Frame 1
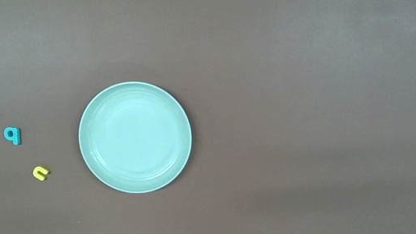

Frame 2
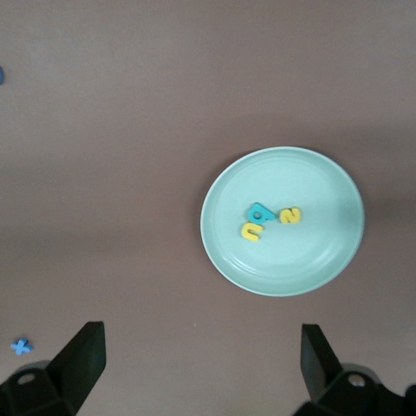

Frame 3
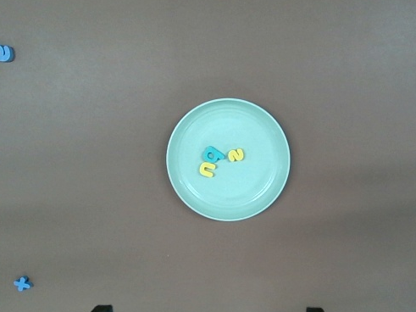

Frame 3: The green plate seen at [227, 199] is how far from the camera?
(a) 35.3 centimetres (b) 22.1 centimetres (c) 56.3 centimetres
c
